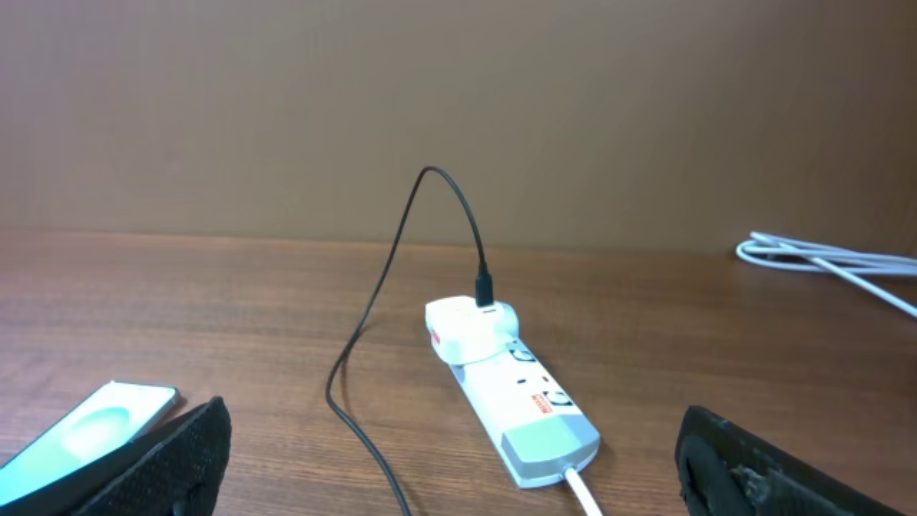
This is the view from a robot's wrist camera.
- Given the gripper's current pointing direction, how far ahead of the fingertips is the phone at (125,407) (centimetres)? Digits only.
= 19.7
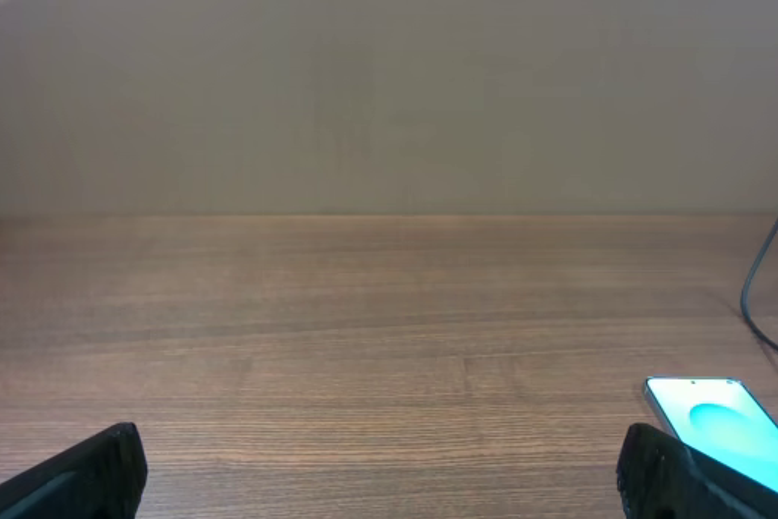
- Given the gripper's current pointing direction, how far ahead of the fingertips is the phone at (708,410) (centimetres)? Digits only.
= 18.6
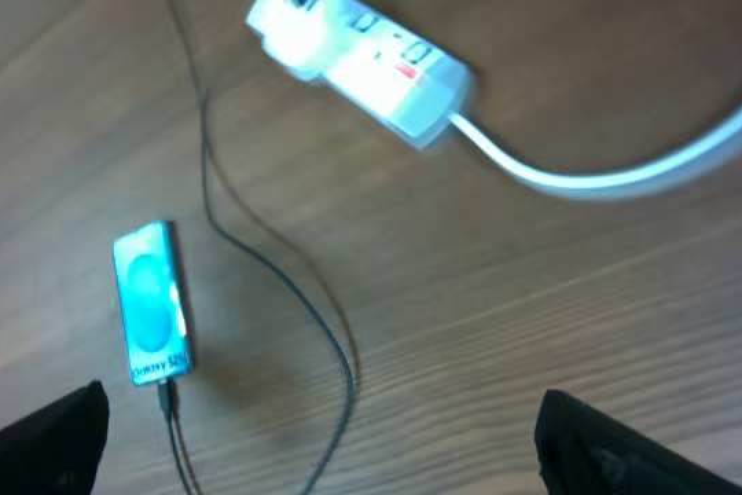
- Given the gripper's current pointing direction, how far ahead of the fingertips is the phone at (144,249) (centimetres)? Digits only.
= 31.3
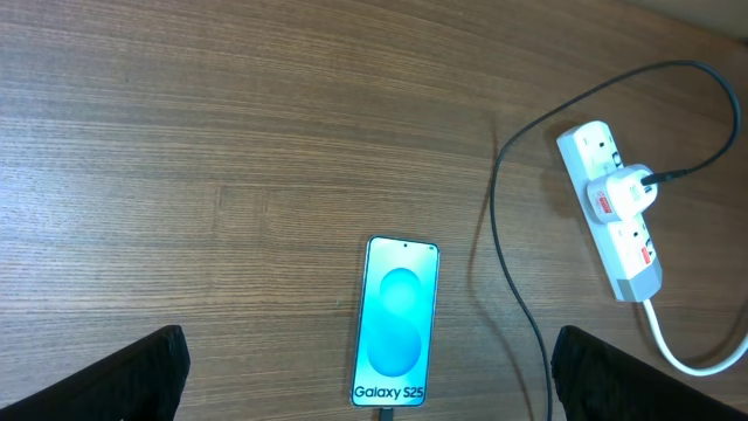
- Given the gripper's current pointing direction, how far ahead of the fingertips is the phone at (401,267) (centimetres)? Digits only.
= 21.5
